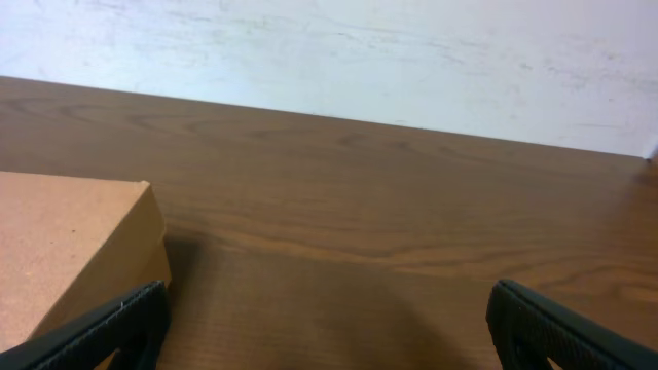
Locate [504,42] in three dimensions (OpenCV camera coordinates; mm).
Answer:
(275, -218, 511)

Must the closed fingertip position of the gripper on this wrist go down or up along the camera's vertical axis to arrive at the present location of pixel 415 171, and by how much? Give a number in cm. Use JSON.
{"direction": "up", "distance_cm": 5.3}

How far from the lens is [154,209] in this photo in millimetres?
230

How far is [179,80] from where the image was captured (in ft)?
1.87

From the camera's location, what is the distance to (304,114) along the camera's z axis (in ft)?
1.96

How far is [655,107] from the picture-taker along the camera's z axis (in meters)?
0.56

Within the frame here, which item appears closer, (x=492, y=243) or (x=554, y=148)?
(x=492, y=243)

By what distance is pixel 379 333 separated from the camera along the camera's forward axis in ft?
0.86

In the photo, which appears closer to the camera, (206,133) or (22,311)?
(22,311)

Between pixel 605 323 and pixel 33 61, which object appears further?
pixel 33 61

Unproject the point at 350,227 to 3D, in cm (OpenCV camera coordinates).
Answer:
(2.6, 4.8, 36.3)

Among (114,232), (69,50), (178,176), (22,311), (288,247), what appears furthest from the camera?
(69,50)

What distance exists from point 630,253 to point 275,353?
1.346ft

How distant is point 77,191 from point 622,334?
1.435 ft

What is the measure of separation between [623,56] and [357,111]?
42.1 centimetres

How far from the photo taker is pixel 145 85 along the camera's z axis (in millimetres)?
578

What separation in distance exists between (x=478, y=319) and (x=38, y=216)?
323 millimetres

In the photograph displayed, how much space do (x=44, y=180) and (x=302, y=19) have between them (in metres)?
0.41

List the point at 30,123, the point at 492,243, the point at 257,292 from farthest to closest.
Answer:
1. the point at 30,123
2. the point at 492,243
3. the point at 257,292

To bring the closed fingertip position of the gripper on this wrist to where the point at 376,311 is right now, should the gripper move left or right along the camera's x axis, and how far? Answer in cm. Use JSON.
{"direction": "right", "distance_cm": 4.3}

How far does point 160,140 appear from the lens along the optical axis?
1.542 ft

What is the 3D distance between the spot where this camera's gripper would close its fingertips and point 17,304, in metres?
0.14

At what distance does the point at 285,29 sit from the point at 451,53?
0.26 metres

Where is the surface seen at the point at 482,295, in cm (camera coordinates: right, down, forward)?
(14.4, 10.3, 30.4)

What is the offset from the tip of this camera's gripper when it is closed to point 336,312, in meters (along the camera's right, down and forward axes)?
(0.009, 0.071, 0.178)

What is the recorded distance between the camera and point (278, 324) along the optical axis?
0.26m

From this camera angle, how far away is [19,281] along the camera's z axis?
0.15 metres
